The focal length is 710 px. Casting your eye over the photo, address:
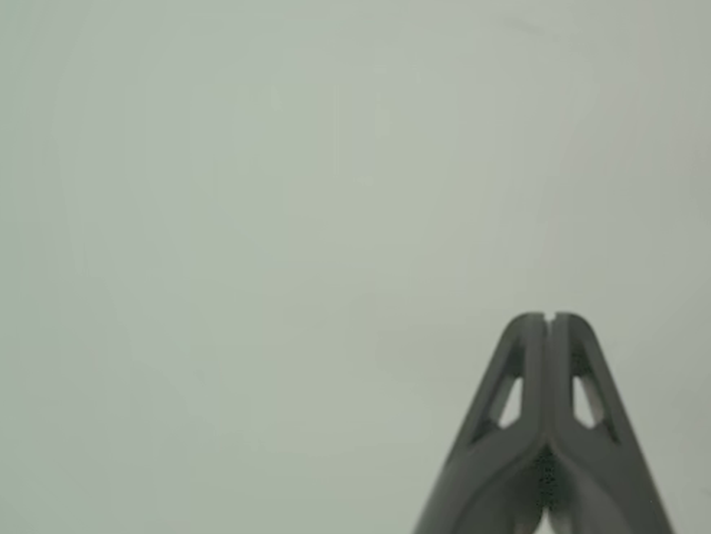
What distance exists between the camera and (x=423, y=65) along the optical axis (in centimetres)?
61.7

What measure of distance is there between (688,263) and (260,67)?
43.2 cm

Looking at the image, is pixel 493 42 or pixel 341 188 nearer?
pixel 493 42

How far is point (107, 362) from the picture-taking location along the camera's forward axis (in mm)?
817

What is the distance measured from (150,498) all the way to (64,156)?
41.2 cm

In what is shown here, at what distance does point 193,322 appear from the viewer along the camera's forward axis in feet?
2.551

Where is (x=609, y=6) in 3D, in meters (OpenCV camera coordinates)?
(0.206, -0.219, 0.563)

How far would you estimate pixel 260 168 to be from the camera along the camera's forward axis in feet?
2.259

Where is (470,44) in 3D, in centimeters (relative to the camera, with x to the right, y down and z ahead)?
(9.5, -18.9, 60.0)

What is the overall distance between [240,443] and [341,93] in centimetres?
41.8

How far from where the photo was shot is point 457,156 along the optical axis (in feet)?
2.125

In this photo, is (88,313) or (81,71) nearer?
(81,71)

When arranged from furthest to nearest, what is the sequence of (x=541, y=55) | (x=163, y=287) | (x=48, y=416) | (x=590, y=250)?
1. (x=48, y=416)
2. (x=163, y=287)
3. (x=590, y=250)
4. (x=541, y=55)

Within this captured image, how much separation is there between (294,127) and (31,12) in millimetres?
220

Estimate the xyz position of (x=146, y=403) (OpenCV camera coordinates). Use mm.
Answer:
(-215, 146, 835)

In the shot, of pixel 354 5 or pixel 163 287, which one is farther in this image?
pixel 163 287

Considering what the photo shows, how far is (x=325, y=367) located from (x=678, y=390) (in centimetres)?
38.4

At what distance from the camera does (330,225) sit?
0.702m

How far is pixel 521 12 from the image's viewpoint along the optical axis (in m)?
0.580

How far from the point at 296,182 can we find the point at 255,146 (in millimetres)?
46

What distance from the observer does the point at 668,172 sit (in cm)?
61.4

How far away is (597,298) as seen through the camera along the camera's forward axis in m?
0.684

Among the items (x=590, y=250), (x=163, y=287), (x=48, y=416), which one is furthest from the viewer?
(x=48, y=416)
